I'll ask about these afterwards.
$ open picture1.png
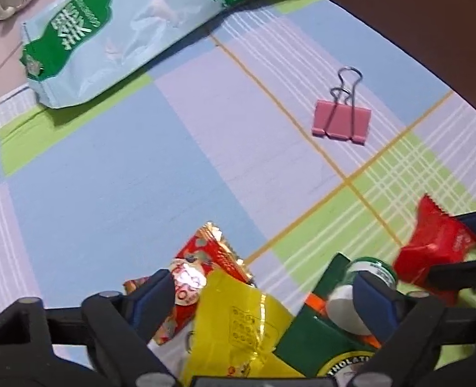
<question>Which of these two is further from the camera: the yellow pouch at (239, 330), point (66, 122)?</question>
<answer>point (66, 122)</answer>
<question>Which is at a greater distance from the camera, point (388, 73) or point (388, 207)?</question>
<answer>point (388, 73)</answer>
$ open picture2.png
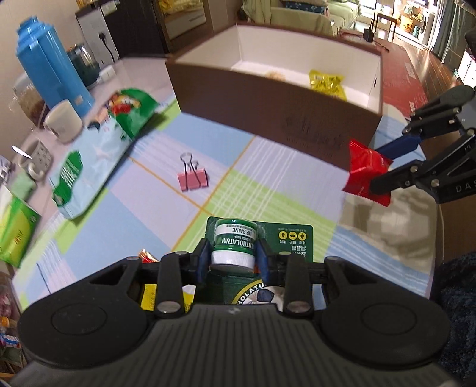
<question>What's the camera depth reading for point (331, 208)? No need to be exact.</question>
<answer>roughly 28 cm</answer>
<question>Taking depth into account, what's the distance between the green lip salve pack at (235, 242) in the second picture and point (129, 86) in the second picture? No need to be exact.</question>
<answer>roughly 59 cm</answer>
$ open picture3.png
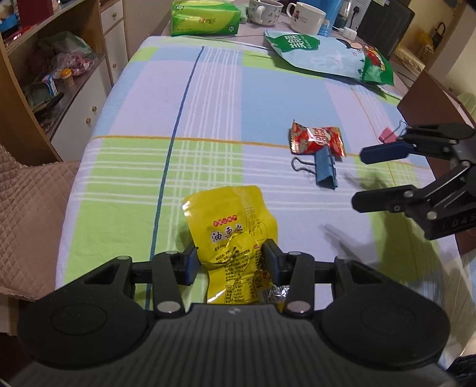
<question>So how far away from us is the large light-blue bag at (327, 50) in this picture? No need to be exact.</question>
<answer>roughly 34 cm</answer>
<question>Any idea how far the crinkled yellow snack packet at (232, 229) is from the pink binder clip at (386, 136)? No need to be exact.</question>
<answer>roughly 30 cm</answer>
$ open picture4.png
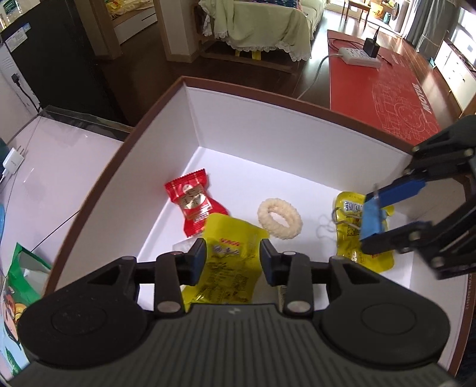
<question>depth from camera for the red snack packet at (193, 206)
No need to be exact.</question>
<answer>roughly 23 cm</answer>
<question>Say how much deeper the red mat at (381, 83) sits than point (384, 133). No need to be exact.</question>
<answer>roughly 37 cm</answer>
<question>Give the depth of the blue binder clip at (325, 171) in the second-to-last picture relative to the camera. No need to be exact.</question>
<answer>roughly 22 cm</answer>
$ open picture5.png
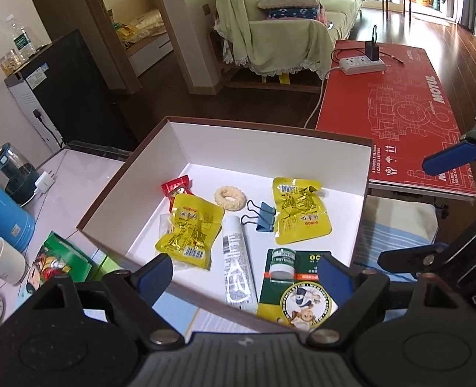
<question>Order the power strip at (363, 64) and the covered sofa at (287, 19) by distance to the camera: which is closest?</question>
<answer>the power strip</answer>
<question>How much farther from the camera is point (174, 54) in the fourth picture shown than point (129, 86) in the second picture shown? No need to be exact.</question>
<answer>117 cm</answer>
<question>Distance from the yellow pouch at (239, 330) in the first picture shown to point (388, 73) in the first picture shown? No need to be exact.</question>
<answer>roughly 25 cm</answer>
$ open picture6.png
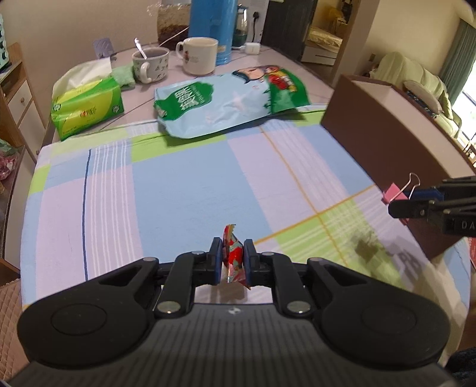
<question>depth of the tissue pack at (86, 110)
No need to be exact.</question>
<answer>roughly 30 cm</answer>
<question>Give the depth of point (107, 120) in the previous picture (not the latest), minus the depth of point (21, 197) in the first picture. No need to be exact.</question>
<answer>78 cm</answer>
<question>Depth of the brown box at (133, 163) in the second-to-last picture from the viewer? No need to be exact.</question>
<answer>roughly 41 cm</answer>
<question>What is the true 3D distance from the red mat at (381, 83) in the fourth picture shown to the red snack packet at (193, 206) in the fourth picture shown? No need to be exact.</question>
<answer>roughly 70 cm</answer>
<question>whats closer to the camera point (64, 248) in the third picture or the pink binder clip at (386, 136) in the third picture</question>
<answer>point (64, 248) in the third picture</answer>
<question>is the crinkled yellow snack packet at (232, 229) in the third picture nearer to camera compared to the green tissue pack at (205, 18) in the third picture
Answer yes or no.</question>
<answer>yes</answer>
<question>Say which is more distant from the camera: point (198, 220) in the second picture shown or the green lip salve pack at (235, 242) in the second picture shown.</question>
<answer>point (198, 220) in the second picture shown</answer>
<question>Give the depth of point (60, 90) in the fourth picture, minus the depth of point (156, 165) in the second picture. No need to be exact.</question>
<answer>19 cm</answer>
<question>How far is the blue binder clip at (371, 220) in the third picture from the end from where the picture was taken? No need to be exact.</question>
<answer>roughly 15 cm</answer>
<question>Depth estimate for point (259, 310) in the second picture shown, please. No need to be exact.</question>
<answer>roughly 6 cm</answer>
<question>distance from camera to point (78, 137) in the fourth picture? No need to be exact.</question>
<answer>roughly 34 cm</answer>
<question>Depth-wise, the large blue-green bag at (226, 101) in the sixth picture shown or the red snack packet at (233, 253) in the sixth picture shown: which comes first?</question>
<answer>the red snack packet</answer>
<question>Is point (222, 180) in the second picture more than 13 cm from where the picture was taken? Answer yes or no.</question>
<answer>yes</answer>
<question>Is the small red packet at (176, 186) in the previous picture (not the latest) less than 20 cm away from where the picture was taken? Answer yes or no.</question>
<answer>no</answer>
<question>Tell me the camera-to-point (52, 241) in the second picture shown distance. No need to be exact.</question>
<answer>roughly 30 cm</answer>
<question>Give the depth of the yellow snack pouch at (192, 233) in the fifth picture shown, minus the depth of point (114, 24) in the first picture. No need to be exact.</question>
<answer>11 cm</answer>
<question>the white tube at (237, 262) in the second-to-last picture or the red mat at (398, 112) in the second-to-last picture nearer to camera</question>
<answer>the white tube</answer>
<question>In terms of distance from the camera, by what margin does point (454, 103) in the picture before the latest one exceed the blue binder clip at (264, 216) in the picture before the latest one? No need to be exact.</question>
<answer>roughly 116 cm</answer>
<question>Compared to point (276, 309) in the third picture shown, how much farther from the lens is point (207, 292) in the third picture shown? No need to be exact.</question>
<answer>roughly 9 cm</answer>
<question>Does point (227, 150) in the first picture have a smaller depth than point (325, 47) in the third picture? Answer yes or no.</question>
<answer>yes</answer>
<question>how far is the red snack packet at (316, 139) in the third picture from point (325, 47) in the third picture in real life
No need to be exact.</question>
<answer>roughly 26 cm</answer>
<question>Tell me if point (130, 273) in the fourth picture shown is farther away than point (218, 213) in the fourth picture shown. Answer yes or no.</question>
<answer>no</answer>
